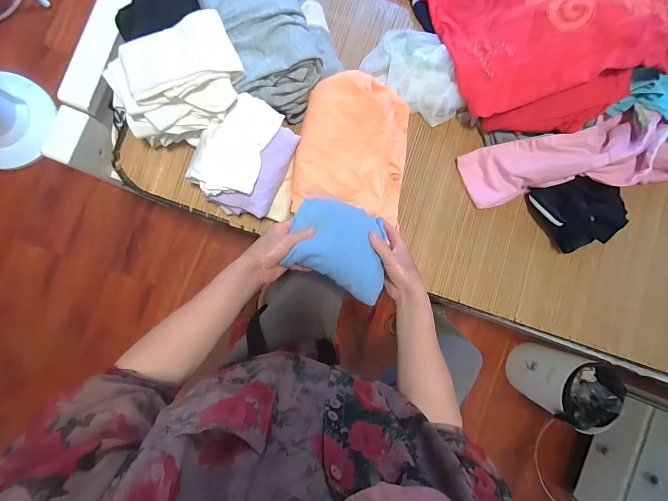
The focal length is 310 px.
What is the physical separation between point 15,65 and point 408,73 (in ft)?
3.974

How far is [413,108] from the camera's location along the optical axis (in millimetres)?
690

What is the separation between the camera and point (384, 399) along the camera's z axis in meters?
0.395

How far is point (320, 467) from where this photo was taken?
26.0 centimetres

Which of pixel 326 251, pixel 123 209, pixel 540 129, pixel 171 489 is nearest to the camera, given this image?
pixel 171 489

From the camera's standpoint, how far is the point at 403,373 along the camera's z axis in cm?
45.9

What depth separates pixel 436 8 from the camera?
2.226ft

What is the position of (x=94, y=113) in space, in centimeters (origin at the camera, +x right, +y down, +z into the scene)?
(-43.7, -25.0, 55.6)

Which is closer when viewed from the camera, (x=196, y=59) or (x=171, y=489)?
(x=171, y=489)

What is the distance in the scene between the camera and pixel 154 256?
39.99 inches

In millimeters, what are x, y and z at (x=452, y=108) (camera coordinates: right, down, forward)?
(265, -317, 681)

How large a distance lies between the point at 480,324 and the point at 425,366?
0.830m

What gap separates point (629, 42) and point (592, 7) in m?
0.090

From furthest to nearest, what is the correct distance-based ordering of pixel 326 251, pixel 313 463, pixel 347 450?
1. pixel 326 251
2. pixel 347 450
3. pixel 313 463

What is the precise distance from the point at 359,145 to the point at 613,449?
131.4 cm

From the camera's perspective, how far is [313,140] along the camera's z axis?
593 millimetres

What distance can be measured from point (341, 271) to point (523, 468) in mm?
1293

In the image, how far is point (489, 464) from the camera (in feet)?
1.217

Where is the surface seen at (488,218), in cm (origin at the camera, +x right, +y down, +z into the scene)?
(36.7, -7.7, 72.7)

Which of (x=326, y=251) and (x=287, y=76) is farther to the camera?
(x=287, y=76)

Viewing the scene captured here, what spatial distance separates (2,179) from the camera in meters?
0.937

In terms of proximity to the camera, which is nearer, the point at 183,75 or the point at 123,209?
the point at 183,75

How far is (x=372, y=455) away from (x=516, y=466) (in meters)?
1.262
